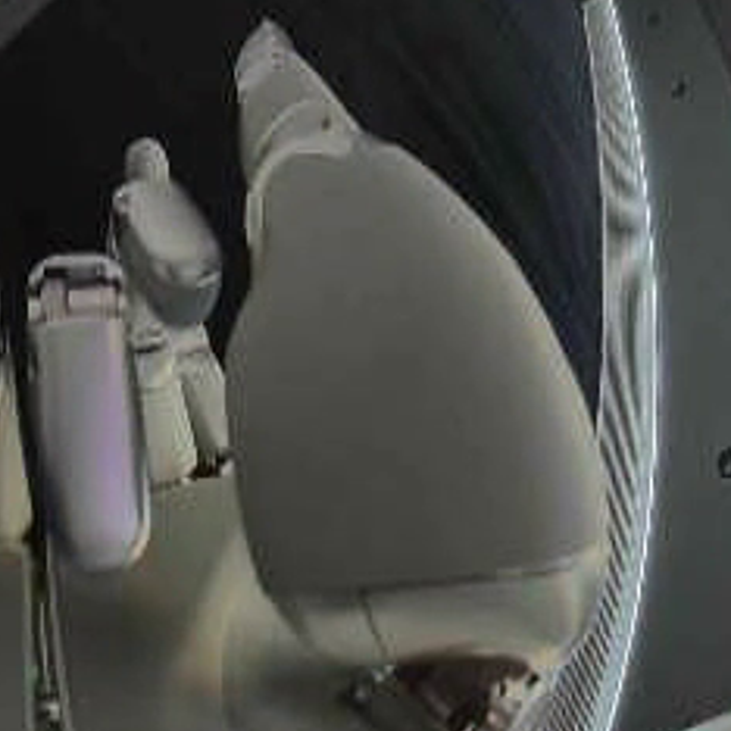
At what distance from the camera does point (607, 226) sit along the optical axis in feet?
5.324

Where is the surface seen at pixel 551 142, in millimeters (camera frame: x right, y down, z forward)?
(694, -589, 1370)

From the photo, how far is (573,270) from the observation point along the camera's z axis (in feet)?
4.411

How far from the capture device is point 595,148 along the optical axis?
5.710 feet

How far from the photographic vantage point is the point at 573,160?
149.6 cm

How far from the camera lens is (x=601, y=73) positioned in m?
1.935

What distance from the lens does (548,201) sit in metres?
1.267

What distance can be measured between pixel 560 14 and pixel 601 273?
1.199 m

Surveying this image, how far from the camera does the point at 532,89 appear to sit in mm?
1329

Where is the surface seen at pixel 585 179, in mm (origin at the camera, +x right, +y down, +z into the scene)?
(924, -540, 1561)

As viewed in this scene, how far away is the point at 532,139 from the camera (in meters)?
1.256

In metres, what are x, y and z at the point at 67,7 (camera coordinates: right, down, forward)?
(-0.231, -0.221, 0.219)

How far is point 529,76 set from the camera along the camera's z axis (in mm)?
1339
